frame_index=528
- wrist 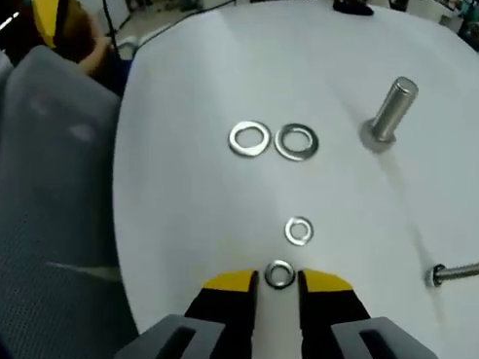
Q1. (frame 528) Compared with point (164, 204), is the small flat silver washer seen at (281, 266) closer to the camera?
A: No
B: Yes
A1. B

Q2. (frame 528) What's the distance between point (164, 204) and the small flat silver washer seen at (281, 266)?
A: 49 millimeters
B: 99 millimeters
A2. B

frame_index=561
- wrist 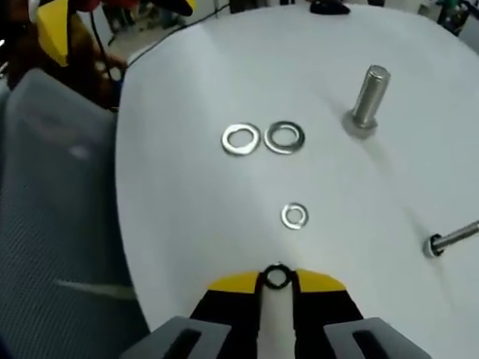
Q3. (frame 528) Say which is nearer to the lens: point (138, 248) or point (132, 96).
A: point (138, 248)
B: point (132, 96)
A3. A

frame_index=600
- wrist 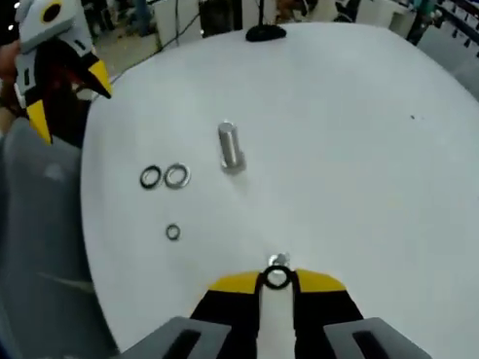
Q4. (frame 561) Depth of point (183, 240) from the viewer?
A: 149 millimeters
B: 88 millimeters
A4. A

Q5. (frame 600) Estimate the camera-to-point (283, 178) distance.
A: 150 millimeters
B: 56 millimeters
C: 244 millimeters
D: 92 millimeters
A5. C

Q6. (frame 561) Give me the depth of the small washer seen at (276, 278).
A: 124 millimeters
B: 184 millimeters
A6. A

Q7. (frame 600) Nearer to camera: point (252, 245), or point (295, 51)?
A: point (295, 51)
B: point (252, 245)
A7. B

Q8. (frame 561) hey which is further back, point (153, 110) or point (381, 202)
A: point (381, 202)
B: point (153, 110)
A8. B

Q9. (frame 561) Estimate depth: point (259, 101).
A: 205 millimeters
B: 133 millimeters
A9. A

